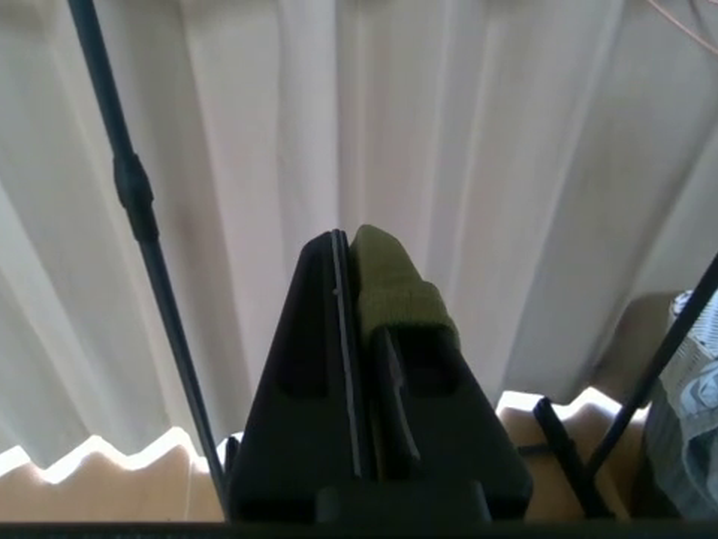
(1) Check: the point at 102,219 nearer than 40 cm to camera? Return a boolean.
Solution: False
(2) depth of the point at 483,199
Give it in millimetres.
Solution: 821 mm
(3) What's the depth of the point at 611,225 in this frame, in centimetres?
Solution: 88.5 cm
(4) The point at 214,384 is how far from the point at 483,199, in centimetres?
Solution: 63.9 cm
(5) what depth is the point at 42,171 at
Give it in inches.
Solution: 24.9 in
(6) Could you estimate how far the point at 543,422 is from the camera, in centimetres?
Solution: 123.0 cm
